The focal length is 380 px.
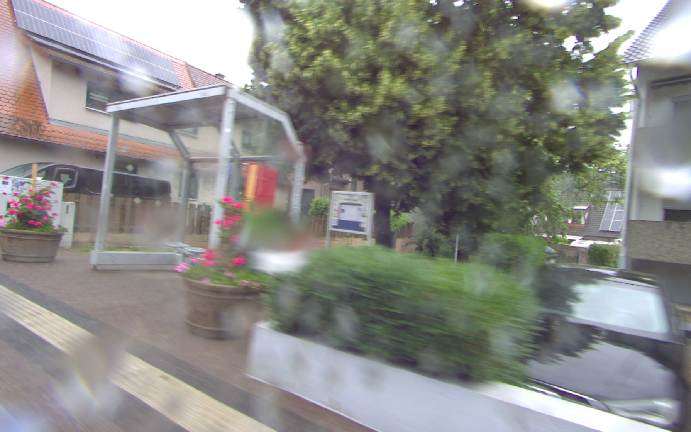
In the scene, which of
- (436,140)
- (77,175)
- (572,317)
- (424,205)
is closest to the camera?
(572,317)

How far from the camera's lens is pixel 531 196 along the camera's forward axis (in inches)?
405

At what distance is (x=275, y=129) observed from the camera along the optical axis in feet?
27.2

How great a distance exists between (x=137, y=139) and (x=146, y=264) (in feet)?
33.2

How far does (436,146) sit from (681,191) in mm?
10487

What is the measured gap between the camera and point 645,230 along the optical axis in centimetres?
1131

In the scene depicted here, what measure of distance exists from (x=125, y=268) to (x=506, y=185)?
8008mm

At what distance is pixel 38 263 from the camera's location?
613cm

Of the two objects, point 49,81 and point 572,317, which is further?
point 49,81

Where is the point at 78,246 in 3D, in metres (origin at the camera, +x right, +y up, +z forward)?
(-6.49, -0.72, 9.42)

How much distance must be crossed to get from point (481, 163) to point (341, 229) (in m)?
3.06

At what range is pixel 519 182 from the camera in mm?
10034

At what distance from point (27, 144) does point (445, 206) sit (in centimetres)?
1250

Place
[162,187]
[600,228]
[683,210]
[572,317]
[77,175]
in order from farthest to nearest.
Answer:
[600,228], [683,210], [77,175], [162,187], [572,317]

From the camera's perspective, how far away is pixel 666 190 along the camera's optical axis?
12.3 metres

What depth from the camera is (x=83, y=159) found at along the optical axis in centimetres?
1314

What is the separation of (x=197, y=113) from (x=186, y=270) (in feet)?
8.53

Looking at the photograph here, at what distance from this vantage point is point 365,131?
6.27 m

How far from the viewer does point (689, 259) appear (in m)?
10.5

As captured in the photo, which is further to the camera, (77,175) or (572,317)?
(77,175)

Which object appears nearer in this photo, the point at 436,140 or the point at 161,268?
the point at 436,140

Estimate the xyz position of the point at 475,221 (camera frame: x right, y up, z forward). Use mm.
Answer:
(3019, -125, 8776)

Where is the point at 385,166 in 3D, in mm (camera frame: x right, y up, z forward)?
(694, 809, 6561)
